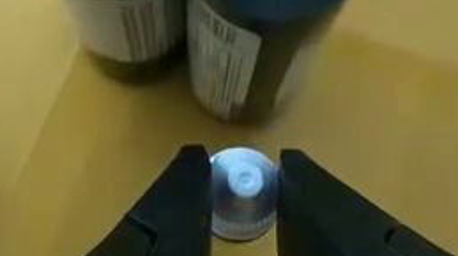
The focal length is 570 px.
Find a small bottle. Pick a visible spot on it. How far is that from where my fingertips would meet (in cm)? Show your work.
Where the fingertips would meet: pixel (257, 182), depth ≈ 11.0 cm
Small bottle: pixel (241, 193), depth ≈ 9.9 cm
Forward = object depth − fingertip depth = 9.9 − 11.0 = -1.1 cm
Right of the fingertips ≈ -0.4 cm
Down from the fingertips ≈ 0.0 cm
Distance = √(forward² + right² + down²) = √((-1.1)² + (-0.4)² + 0.0²) = 1.2 cm
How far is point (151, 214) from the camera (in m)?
0.077
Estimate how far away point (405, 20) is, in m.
0.190
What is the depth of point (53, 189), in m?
0.168
